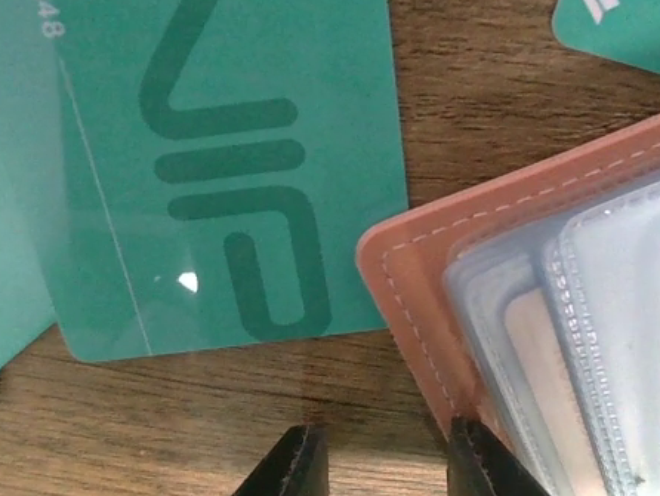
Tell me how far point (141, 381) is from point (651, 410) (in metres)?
0.078

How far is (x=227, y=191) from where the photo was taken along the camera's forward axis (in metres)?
0.082

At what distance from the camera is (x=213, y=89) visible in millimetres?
77

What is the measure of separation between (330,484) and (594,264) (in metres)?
0.061

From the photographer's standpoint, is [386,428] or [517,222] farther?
[386,428]

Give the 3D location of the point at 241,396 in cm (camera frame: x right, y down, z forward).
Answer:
(-1.4, 2.4, 9.7)

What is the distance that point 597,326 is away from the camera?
0.071 metres

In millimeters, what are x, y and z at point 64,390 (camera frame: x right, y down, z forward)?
(-43, 23, 99)

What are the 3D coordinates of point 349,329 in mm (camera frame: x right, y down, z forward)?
(3, 12, 89)

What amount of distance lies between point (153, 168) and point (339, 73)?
0.029 meters

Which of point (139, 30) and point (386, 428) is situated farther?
point (386, 428)

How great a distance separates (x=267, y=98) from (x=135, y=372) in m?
0.050

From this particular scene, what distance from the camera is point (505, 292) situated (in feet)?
0.239

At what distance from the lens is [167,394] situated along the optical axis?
9.8 centimetres

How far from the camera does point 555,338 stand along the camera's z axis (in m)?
0.073

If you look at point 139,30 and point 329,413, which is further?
point 329,413

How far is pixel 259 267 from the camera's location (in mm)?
86

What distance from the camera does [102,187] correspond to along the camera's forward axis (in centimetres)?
8.3

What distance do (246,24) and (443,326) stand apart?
0.159 ft

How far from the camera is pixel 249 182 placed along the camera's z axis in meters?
0.082
